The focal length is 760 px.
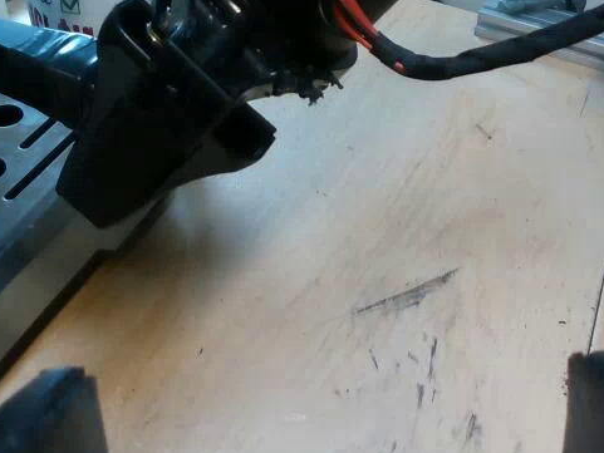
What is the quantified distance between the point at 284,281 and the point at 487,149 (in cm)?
18.0

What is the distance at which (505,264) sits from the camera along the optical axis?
0.43m

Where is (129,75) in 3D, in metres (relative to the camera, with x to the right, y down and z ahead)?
(-0.051, -0.045, 0.231)

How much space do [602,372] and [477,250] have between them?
1.092 feet

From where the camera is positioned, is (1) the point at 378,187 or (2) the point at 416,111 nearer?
(1) the point at 378,187

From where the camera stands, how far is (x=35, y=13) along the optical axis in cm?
45.9

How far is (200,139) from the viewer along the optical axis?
24.0cm

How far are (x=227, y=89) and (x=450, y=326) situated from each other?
217 millimetres

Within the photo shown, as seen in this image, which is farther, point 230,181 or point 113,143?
point 230,181

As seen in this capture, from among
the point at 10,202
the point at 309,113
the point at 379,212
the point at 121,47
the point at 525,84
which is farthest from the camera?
the point at 525,84

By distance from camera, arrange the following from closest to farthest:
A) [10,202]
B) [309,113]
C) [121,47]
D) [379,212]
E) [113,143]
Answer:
[121,47], [113,143], [10,202], [379,212], [309,113]

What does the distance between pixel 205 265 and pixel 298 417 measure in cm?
10.3

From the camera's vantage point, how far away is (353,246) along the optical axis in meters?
0.43

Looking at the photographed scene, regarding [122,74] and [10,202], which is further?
[10,202]

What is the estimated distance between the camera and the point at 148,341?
0.37 meters

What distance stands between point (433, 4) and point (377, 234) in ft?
0.91

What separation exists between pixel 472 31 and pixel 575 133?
0.13m

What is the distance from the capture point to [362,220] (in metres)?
0.44

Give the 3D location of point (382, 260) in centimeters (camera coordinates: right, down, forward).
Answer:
(4.5, 1.9, 42.1)

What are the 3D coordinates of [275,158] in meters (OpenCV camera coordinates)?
(-0.016, -0.042, 0.476)

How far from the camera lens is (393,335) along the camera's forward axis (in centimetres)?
38.5

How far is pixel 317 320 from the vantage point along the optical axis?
0.39 metres

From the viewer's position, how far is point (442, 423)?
35.1 cm
